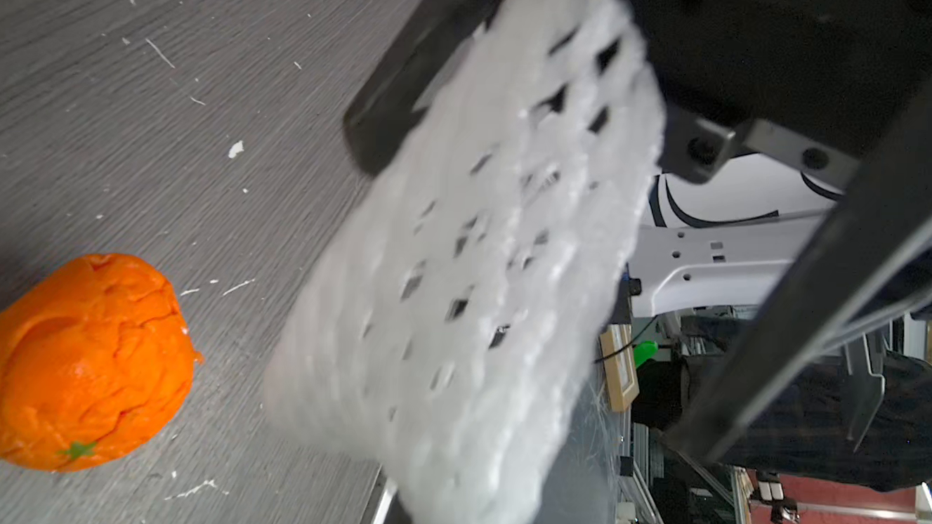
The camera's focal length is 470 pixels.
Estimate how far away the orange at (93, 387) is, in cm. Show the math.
Actual size ≈ 5.7 cm
Edge pixels: (24, 296), (138, 447)
Apparent size = √((138 - 24)² + (447 - 296)²) = 189 px
Distance from the camera = focal length · actual size / apparent size = 470 · 5.7 / 189 = 14.2 cm
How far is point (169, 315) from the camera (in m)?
0.169
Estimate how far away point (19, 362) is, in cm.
13.3
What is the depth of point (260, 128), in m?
0.286
